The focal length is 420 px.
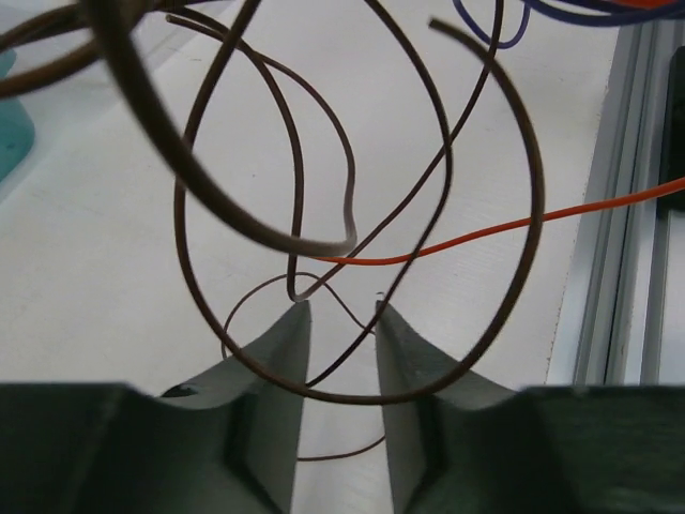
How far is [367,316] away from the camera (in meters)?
0.283

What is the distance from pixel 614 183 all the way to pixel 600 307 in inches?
4.54

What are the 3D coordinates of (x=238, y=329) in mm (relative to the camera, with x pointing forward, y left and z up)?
(285, 72, -44)

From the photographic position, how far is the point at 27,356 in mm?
286

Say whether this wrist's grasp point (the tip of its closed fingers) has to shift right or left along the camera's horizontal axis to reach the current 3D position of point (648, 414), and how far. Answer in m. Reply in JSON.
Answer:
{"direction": "right", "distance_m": 0.026}

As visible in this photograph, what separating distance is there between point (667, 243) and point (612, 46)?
242 millimetres

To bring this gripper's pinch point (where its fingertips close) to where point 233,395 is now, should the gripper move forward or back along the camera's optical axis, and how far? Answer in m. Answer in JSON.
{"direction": "back", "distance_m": 0.080}

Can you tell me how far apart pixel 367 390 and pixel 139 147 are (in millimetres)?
307

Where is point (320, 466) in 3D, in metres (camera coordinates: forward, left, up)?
(0.237, 0.014, -0.115)

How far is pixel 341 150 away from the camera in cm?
36.6

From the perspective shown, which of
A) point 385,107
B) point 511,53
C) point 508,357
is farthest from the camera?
point 511,53

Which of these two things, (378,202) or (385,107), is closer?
(378,202)

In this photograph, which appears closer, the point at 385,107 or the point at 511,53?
the point at 385,107

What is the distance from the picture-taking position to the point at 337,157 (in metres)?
0.362

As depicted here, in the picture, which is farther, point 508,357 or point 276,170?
point 276,170

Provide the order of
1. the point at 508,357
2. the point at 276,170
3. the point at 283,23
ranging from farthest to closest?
the point at 283,23
the point at 276,170
the point at 508,357

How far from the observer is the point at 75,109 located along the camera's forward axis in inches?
16.71

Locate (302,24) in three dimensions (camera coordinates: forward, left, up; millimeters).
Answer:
(477, 49, 274)

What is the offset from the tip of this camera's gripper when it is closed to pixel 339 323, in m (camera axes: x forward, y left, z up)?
(0.132, 0.002, -0.023)

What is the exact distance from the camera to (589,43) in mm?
423

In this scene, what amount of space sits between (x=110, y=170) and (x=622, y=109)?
1.516 feet

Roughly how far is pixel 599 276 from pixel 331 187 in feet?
0.684

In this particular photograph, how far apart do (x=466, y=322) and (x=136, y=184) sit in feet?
0.969

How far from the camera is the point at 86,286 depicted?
312 millimetres

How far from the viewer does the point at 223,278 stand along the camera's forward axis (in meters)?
0.306

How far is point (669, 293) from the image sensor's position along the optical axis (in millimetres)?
276

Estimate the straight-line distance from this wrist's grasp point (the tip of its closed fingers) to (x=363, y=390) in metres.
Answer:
0.125
